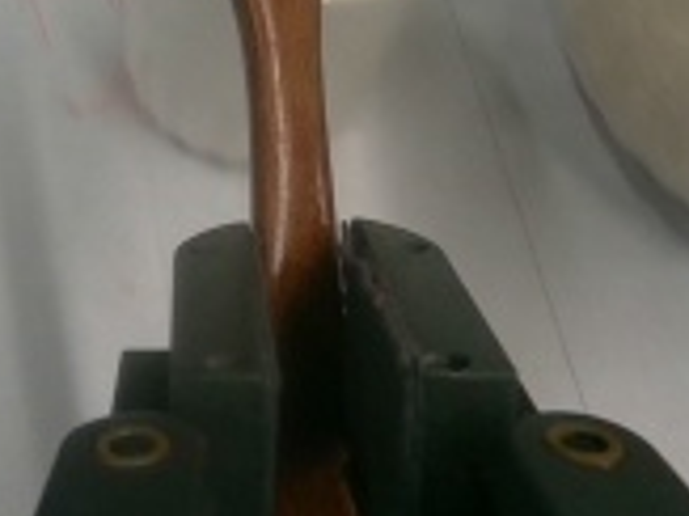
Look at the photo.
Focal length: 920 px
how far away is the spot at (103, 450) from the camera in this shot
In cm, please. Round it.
7
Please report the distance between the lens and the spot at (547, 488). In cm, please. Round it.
7
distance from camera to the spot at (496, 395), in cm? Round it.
8
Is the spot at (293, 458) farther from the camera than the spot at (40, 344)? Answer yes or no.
No
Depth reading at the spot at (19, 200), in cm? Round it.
21
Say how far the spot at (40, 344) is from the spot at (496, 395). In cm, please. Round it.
15
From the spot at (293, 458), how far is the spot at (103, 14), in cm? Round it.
18
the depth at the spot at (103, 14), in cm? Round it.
24
